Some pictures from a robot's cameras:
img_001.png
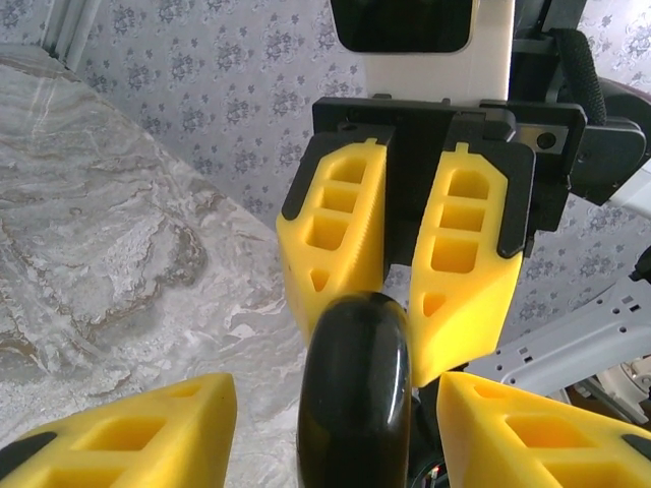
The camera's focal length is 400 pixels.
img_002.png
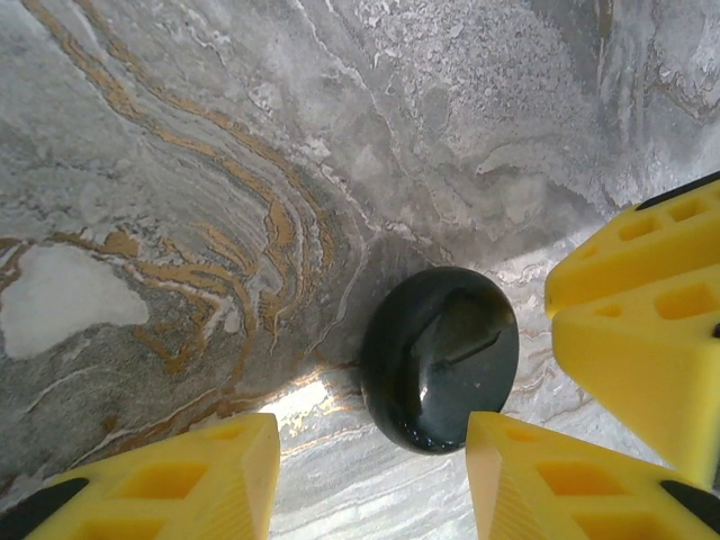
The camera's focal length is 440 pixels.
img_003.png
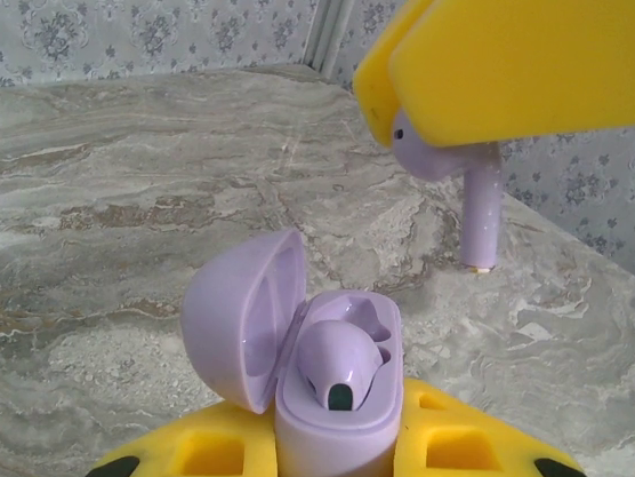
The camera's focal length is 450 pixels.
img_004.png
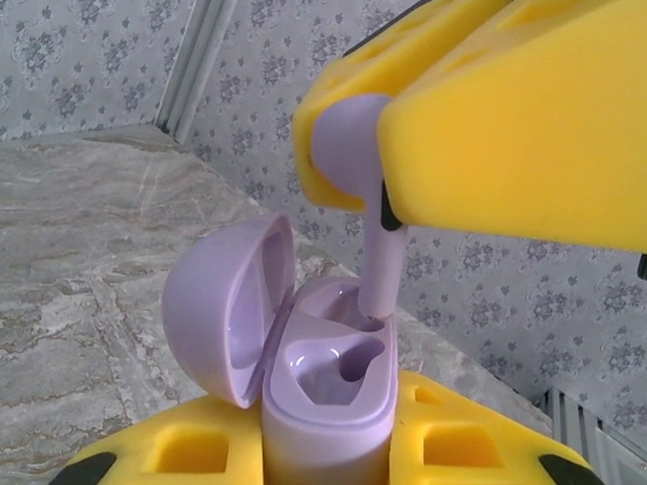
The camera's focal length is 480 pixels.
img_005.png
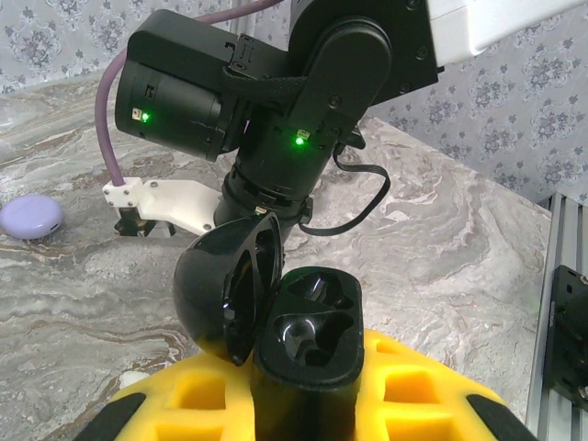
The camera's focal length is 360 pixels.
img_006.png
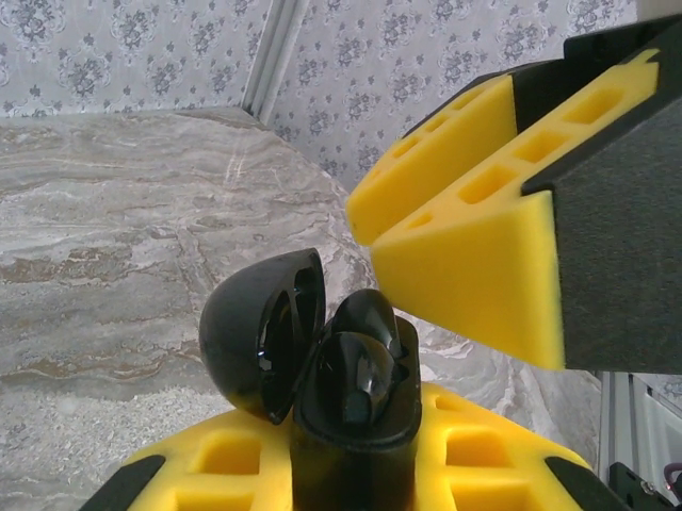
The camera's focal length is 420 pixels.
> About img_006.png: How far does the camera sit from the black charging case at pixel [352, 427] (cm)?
6.0
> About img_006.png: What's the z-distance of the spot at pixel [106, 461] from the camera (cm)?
25.4
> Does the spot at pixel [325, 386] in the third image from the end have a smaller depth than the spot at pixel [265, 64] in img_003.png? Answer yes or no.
Yes
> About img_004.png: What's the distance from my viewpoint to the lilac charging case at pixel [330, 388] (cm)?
7.6
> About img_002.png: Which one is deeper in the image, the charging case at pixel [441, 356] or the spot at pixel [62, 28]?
charging case at pixel [441, 356]
